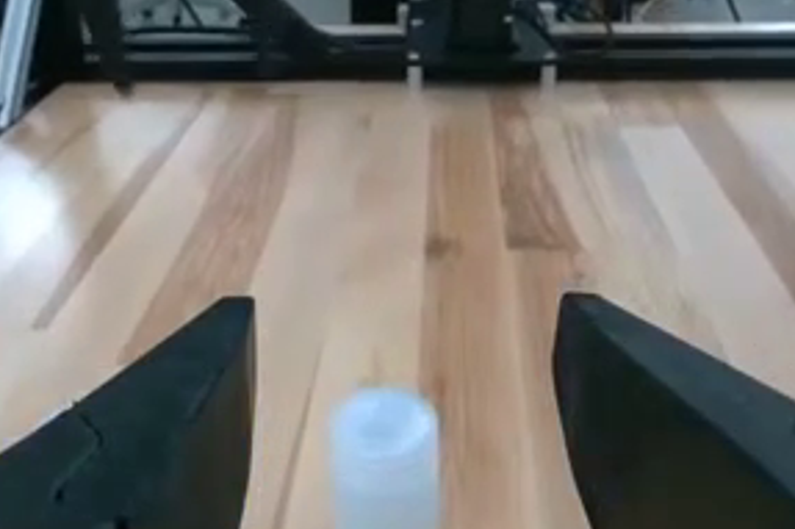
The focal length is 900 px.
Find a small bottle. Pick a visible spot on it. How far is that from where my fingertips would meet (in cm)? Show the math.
Where the fingertips would meet: pixel (408, 345), depth ≈ 10.9 cm
Small bottle: pixel (383, 425), depth ≈ 26.8 cm
Ahead = object depth - fingertip depth = 26.8 - 10.9 = 15.9 cm
Right of the fingertips ≈ 0.8 cm
Down from the fingertips ≈ 5.1 cm
Straight-line distance = sqrt(ahead^2 + right^2 + down^2) = sqrt(15.9^2 + 0.8^2 + 5.1^2) = 16.7 cm
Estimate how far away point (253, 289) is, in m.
0.46
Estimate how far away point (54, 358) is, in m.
0.41
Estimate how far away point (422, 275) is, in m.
0.46
